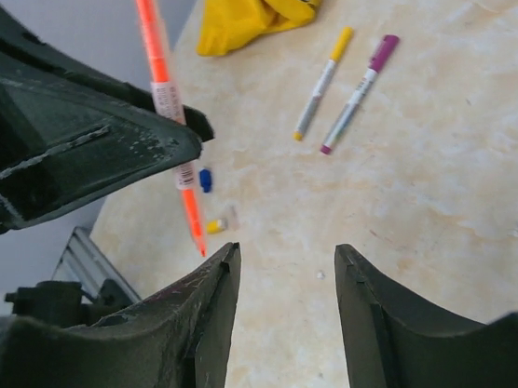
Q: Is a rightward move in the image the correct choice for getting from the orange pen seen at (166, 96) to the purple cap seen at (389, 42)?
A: yes
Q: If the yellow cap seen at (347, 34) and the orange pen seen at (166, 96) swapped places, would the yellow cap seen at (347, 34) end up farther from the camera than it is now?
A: no
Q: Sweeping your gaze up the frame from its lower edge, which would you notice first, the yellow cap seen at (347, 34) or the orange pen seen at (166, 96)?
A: the orange pen
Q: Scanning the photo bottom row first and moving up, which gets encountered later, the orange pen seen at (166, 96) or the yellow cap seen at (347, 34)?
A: the yellow cap
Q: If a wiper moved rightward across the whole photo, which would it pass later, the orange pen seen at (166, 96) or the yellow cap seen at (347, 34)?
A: the yellow cap
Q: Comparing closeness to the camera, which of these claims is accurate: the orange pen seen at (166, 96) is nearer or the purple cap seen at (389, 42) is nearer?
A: the orange pen is nearer
